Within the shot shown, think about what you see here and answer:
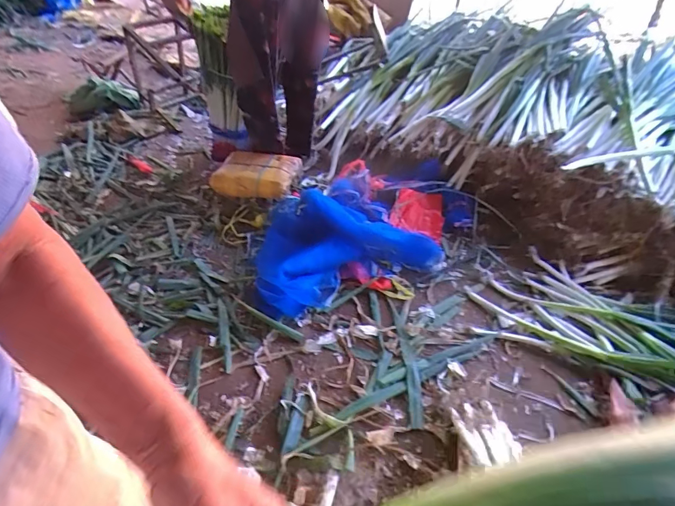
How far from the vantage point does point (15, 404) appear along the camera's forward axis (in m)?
0.430

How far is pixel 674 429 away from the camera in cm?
29.6

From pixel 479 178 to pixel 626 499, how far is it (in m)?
1.536

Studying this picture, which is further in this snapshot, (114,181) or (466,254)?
(114,181)

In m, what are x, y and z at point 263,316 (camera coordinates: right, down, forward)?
(-0.237, 0.203, 1.314)

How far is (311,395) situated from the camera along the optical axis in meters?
1.155

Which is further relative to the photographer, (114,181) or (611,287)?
(114,181)

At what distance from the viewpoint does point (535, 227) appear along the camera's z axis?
1.556 meters

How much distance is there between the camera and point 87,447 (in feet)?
1.644

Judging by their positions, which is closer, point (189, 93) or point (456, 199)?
point (456, 199)

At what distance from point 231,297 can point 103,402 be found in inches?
42.57

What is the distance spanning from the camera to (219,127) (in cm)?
194.9

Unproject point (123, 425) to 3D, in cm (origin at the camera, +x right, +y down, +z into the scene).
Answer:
(-16.3, 13.1, 31.4)

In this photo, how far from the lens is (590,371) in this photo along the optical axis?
1.175 metres

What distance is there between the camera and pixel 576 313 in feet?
4.389

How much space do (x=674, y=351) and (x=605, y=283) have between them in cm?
29.4

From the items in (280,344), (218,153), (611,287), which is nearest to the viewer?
(280,344)

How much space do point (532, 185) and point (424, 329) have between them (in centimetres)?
70.3

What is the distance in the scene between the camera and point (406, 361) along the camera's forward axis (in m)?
1.246

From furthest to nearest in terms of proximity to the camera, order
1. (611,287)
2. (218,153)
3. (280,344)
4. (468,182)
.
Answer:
(218,153) → (468,182) → (611,287) → (280,344)

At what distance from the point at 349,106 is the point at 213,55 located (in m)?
0.763

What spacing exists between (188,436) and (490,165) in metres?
1.601

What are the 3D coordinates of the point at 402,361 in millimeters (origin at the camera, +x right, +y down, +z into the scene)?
(195, 327, 1244)
